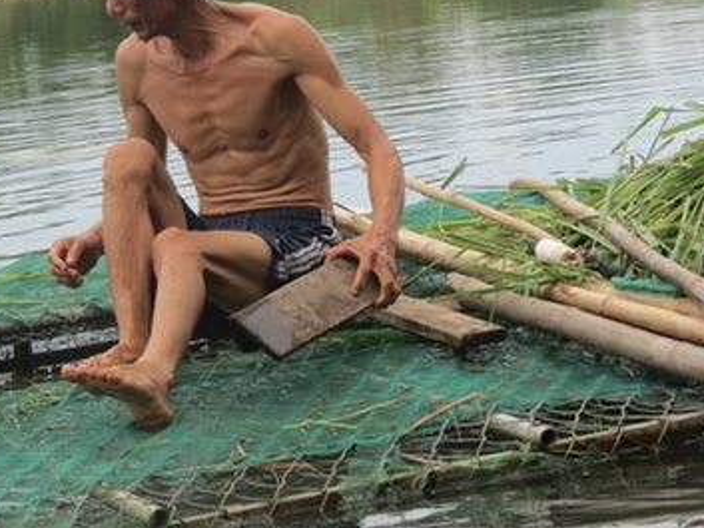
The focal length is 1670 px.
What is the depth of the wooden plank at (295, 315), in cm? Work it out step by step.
Edges: (253, 343), (373, 275)
Actual span ≈ 32.1 cm
Apparent span = √((373 − 253)² + (343 − 275)²) = 138 px
Distance from the camera = focal length × actual span ÷ apparent span = 1670 × 32.1 ÷ 138 = 388.5 cm
